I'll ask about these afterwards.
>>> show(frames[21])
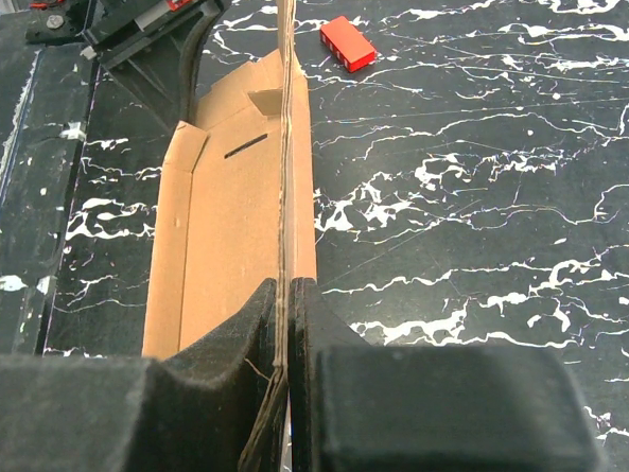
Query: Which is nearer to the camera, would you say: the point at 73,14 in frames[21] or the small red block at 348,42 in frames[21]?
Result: The small red block at 348,42 in frames[21].
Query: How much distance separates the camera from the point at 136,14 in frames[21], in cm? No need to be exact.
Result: 28 centimeters.
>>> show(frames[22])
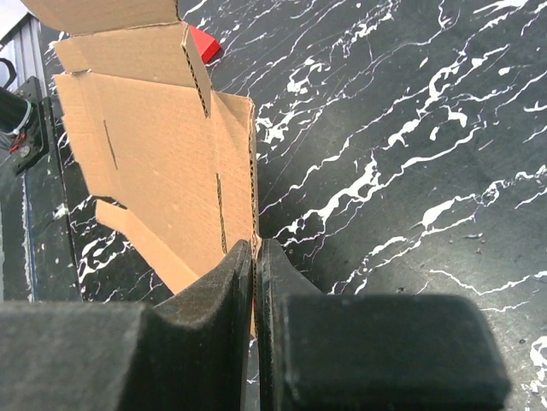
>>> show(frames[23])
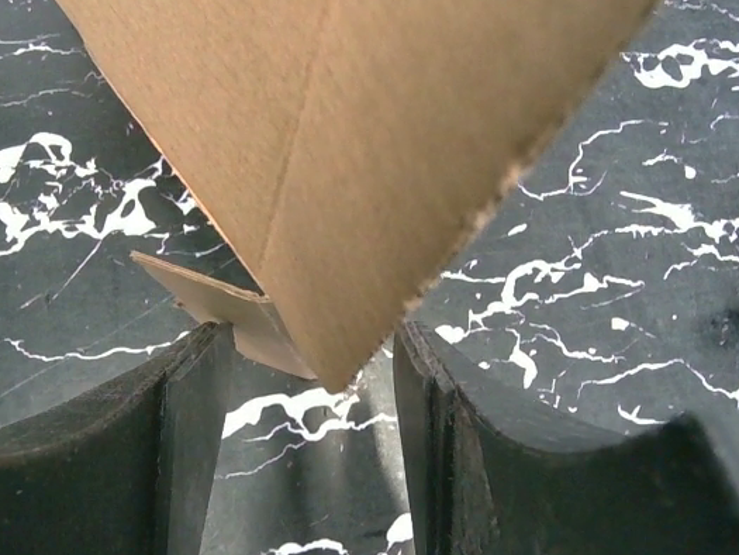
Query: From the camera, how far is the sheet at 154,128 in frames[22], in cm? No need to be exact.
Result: 23 centimeters.
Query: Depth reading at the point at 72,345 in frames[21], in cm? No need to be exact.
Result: 32 centimeters.
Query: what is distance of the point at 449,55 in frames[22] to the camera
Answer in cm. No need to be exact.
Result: 27 centimeters.
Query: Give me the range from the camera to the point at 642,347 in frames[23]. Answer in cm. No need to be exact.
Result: 24 centimeters.
